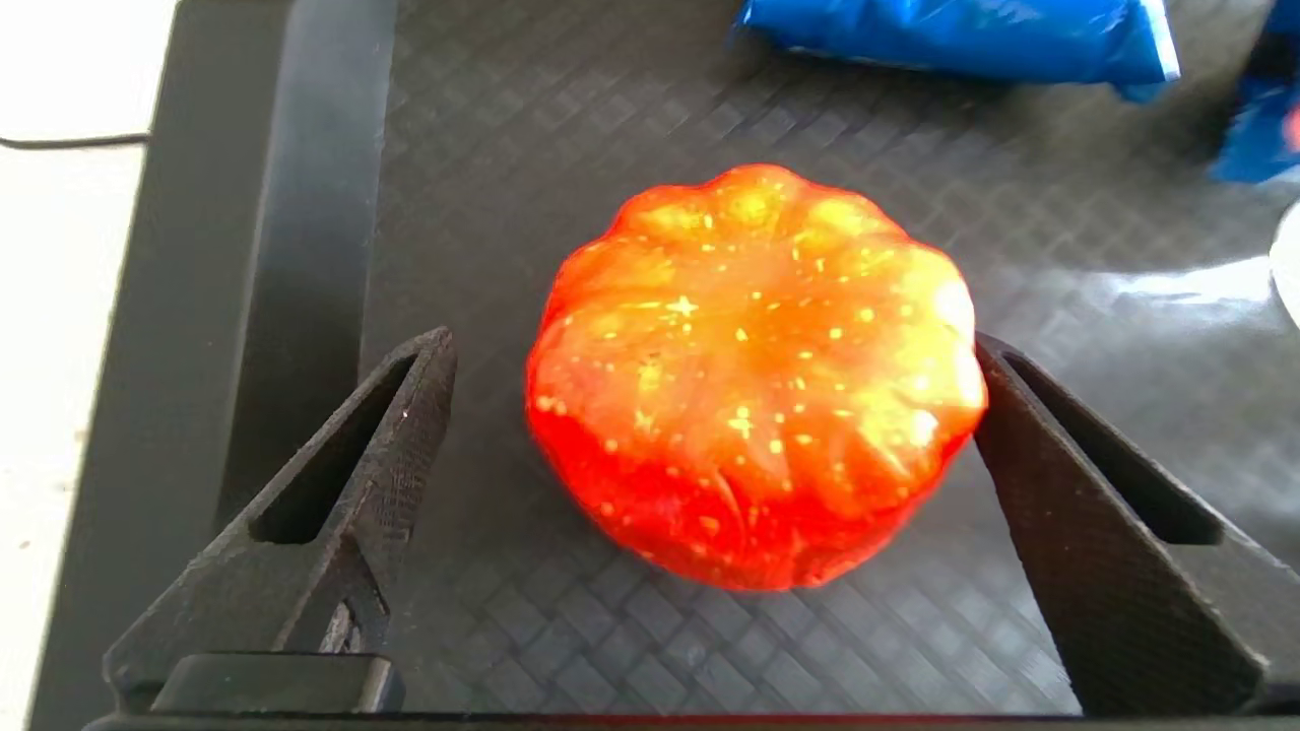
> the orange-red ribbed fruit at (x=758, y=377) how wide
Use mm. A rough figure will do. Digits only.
71
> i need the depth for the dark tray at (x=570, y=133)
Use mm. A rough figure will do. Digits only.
175
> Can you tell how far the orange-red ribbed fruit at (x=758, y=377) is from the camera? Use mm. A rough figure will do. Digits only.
100
